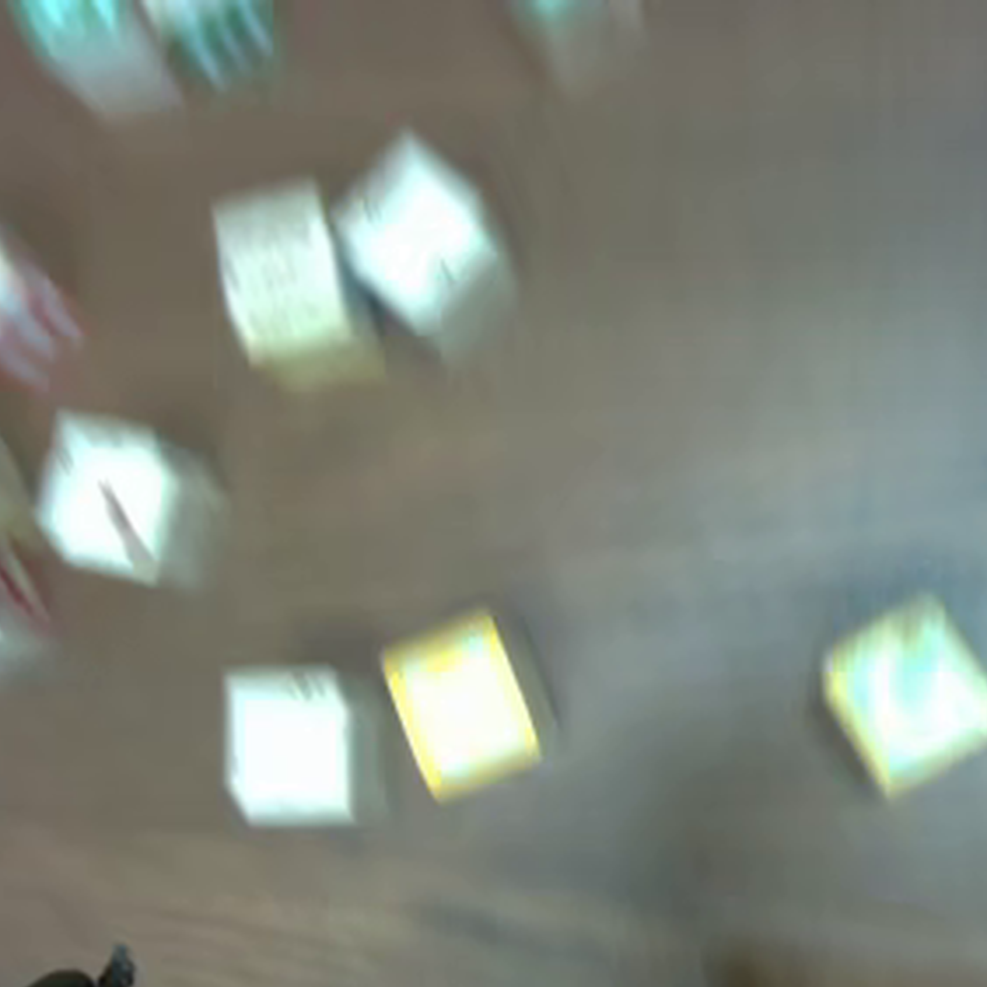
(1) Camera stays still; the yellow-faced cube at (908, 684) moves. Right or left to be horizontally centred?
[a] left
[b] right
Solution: [a]
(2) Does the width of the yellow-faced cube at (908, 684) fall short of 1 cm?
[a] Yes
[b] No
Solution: [b]
